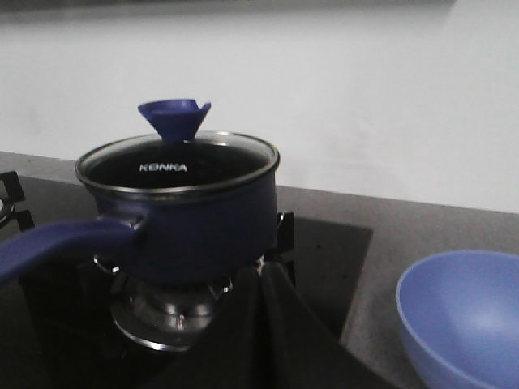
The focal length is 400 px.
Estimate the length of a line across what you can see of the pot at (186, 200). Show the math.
Physical size ≈ 14.4 cm
Edge pixels: (139, 278), (140, 105)
Size in pixels = √((140 − 139)² + (278 − 105)²) = 173 px
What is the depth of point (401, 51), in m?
0.517
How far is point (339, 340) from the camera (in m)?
0.343
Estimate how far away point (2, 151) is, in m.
0.859
